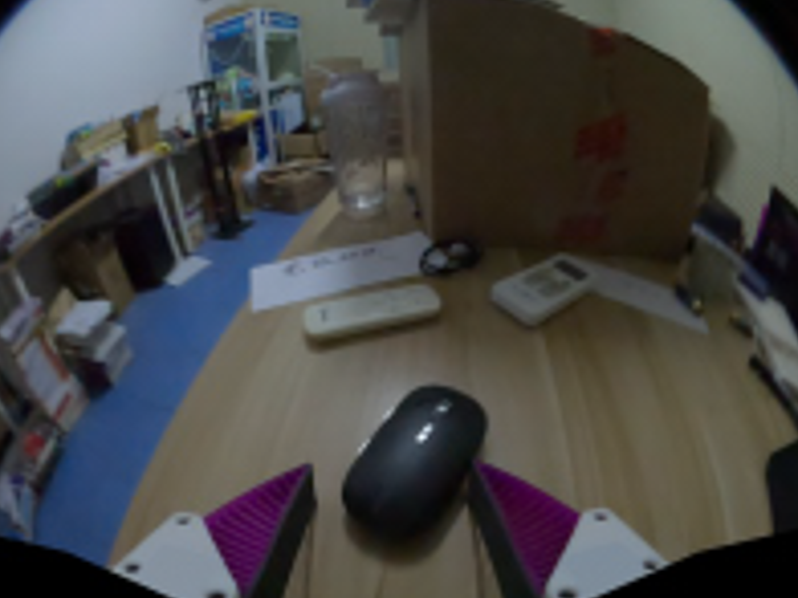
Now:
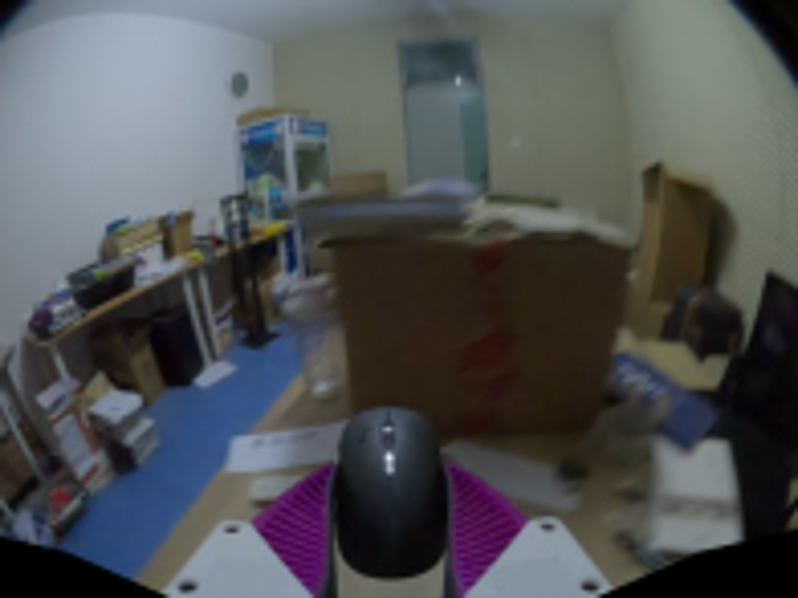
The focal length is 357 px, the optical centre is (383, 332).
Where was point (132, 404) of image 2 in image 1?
[100, 312]
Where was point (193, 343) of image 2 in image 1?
[163, 239]
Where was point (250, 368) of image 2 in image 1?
[225, 258]
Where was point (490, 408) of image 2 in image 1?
[600, 214]
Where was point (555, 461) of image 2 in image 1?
[669, 285]
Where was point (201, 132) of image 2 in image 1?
[167, 33]
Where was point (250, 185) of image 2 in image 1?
[217, 78]
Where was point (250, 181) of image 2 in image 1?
[217, 75]
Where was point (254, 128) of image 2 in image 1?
[222, 24]
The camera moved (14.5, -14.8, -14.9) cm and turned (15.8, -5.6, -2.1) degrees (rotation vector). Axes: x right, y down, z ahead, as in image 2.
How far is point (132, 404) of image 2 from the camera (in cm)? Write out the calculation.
Match in image 1: (100, 312)
Lens distortion: too large to triangulate
Depth: about 134.6 cm
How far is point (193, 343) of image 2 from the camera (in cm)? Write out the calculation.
Match in image 1: (163, 239)
Lens distortion: too large to triangulate
Depth: about 211.9 cm
